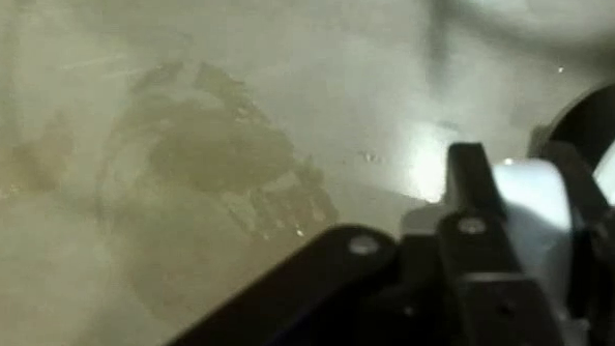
(1) Identify the one closer to the camera: the surface at 434,200 or the surface at 63,37.
Solution: The surface at 434,200.
(2) Measure the straight-line distance from the surface at 595,15 to the surface at 334,113.
Solution: 8.3 cm.
(3) How far into the scene is the surface at 508,94, counting from the camera?
Solution: 21.4 cm.
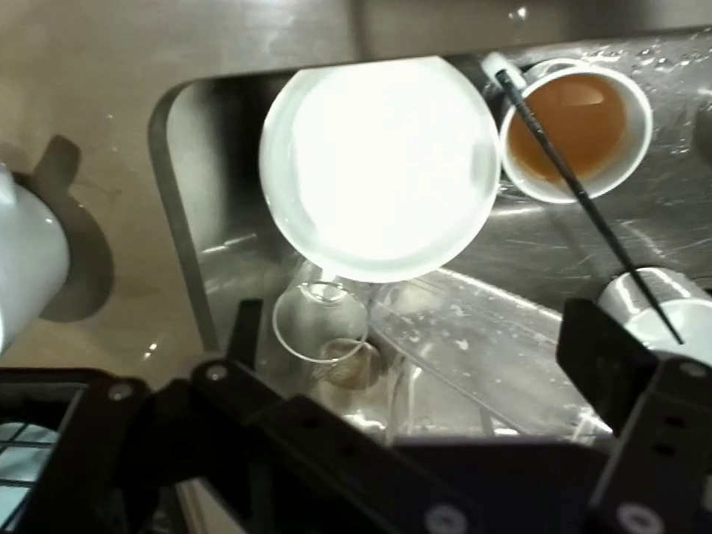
(4) Identify the one closer to the camera: the surface at 525,216 or the surface at 449,71.
Solution: The surface at 449,71.
(5) Measure the straight-line distance from the surface at 236,24 to the surface at 707,298.
Solution: 37.3 cm.
(6) How far into the scene is the surface at 59,466, counting from the camera?
Solution: 8.3 cm.
